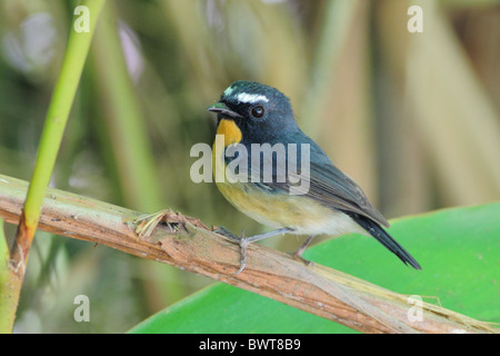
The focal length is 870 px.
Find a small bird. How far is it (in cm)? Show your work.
Pixel: (275, 194)
Endpoints: (212, 105), (419, 267)
Apparent size = sqrt((419 - 212)**2 + (267 - 105)**2) = 263 px
True size ~ 10.6 cm
Distance from the camera = focal length * true size / apparent size = 870 * 10.6 / 263 = 35.1 cm
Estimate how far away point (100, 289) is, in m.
0.465
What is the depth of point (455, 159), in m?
0.457
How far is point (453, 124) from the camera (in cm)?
46.3
